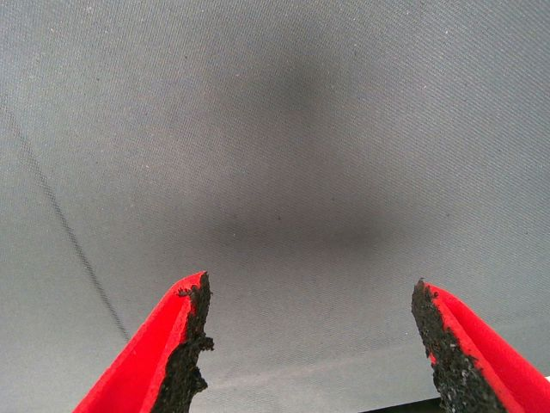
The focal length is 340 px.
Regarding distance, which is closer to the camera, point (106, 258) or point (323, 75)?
point (323, 75)

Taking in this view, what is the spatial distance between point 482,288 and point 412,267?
0.05 meters

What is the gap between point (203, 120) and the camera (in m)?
0.14

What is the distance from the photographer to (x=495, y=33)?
0.14 m

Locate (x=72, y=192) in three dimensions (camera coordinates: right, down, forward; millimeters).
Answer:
(-91, -8, 146)

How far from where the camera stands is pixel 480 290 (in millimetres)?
198

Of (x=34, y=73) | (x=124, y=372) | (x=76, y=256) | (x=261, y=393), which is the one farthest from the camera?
(x=261, y=393)

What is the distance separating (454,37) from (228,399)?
0.773 ft

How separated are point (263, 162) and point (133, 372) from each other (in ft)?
0.34

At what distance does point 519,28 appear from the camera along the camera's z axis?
0.443ft

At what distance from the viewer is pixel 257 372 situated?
20.9 centimetres

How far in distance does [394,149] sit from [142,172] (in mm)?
113

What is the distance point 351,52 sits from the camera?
0.435ft

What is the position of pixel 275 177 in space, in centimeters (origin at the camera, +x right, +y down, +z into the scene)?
(-0.2, -1.5, 15.3)

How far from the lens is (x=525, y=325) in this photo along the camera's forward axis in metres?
0.21

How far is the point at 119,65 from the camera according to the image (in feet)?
0.41

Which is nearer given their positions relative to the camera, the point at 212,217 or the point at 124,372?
the point at 124,372

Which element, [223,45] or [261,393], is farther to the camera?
[261,393]

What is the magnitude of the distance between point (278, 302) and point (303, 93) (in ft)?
0.36

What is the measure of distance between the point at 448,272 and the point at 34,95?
0.703 ft

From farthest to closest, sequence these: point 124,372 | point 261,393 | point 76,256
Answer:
point 261,393 → point 76,256 → point 124,372

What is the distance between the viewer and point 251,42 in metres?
0.13

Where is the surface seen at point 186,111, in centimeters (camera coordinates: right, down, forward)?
(-3.8, -4.1, 13.6)
